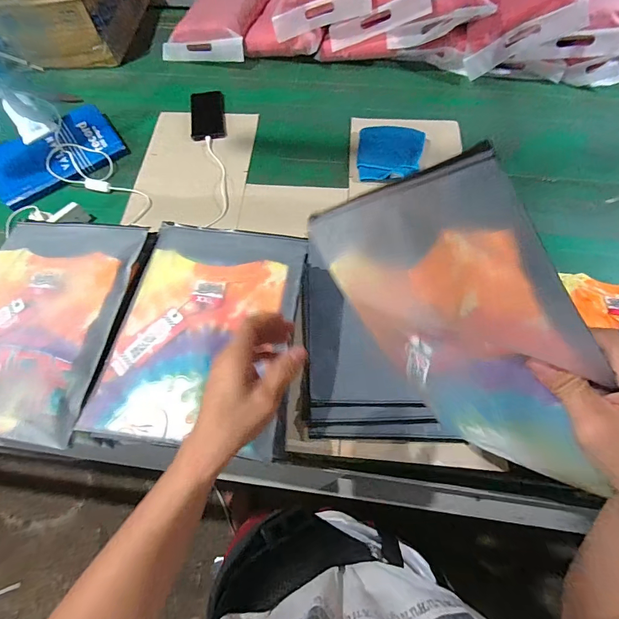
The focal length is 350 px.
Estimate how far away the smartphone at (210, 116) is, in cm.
87.7
